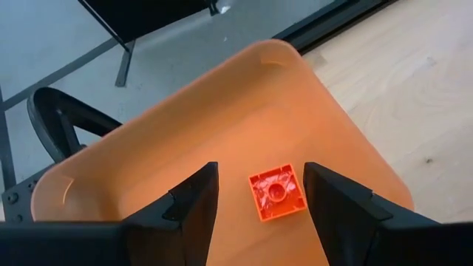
Query: Which way — left or right — should the gripper slide to line up with the small red square block at x=276, y=193?
Result: Right
Query: Is the gripper to the left or right of the orange tray at x=221, y=96 in the image?
Result: Right
Query: Which way in the image, up or down, should the robot move the small red square block at x=276, y=193 to put it at the orange tray at x=221, y=96?
Result: Up
